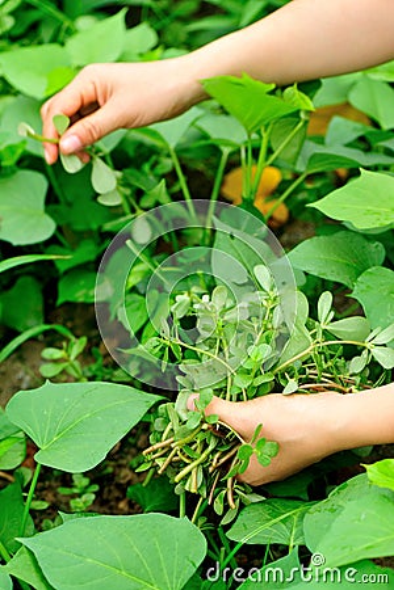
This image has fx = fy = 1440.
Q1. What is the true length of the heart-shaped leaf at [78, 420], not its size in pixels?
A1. around 0.12 m

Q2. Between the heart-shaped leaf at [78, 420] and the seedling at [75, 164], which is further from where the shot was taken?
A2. the seedling

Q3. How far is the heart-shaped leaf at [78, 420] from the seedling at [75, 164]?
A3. around 0.32 m

